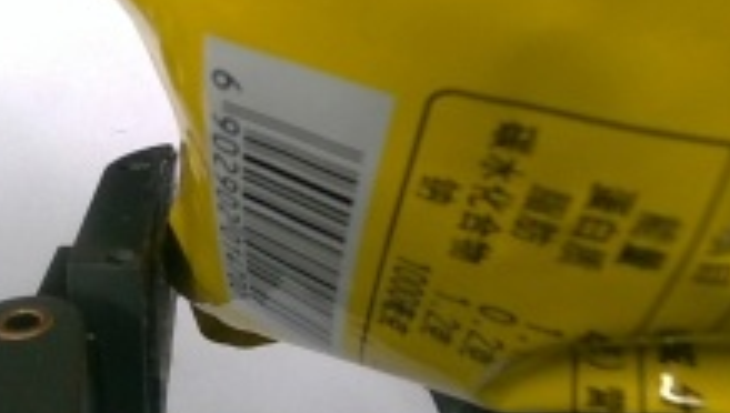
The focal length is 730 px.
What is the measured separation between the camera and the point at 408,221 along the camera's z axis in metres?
0.063

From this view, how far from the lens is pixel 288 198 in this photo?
0.065m

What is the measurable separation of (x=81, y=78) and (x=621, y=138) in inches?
12.02

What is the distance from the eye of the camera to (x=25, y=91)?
1.035 ft

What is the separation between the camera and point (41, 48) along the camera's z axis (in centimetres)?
33.3

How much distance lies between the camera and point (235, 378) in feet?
0.735

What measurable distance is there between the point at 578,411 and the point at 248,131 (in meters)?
0.038

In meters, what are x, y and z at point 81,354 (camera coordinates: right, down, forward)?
(-0.027, 0.014, 0.067)

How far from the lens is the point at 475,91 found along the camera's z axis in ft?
0.177

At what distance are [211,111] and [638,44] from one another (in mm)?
32

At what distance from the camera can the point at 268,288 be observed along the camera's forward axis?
2.97 inches

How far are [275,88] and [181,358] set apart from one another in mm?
189

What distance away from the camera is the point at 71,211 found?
26.9cm

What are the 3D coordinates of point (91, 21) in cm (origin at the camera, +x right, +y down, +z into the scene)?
(-13.7, -9.3, 34.1)

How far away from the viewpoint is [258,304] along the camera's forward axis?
3.10 inches

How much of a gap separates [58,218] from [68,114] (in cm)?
5.8

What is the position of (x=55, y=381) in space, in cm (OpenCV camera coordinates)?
(-2.8, 1.6, 6.3)
